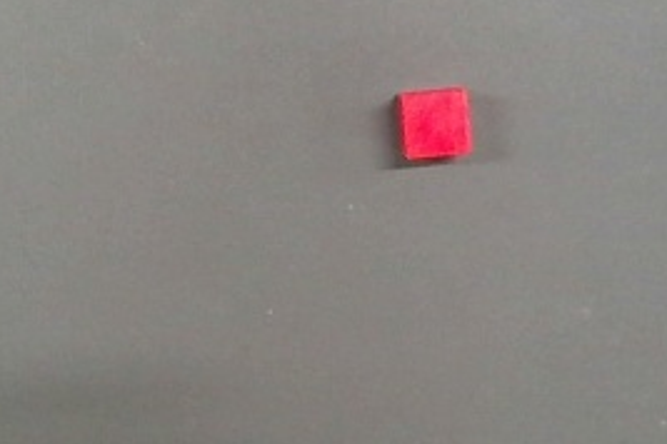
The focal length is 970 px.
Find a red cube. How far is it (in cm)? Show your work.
Position in the image: (433, 125)
Edges: (398, 128), (473, 122)
Apparent span = sqrt((473 - 398)**2 + (128 - 122)**2) = 75 px
Real span ~ 4.2 cm
Depth = focal length * real span / apparent span = 970 * 4.2 / 75 = 54.3 cm
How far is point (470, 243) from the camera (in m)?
0.580
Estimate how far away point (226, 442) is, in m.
0.602
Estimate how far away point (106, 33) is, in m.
0.565
